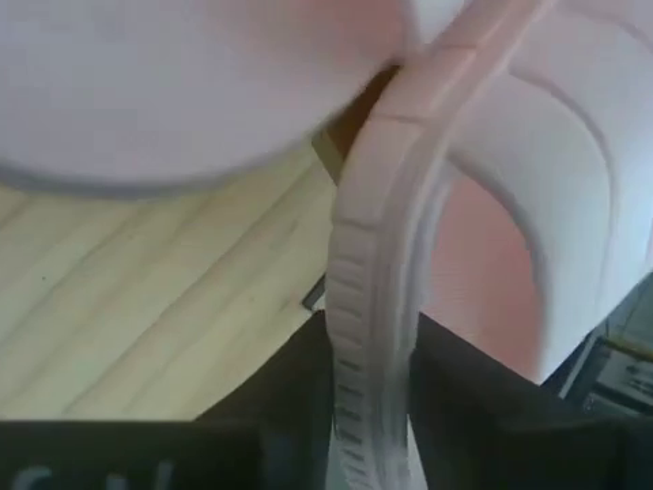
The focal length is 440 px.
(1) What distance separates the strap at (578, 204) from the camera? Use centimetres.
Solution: 10.3 centimetres or so.
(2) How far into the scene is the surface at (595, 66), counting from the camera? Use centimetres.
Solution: Somewhere near 9.6 centimetres.
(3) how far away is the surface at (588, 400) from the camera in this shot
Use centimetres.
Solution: I'd estimate 238.8 centimetres.
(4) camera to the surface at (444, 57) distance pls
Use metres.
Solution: 0.087 metres or so.
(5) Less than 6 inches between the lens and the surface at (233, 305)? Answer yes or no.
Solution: no
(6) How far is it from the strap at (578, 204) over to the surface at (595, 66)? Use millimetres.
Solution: About 31 millimetres, straight-line.
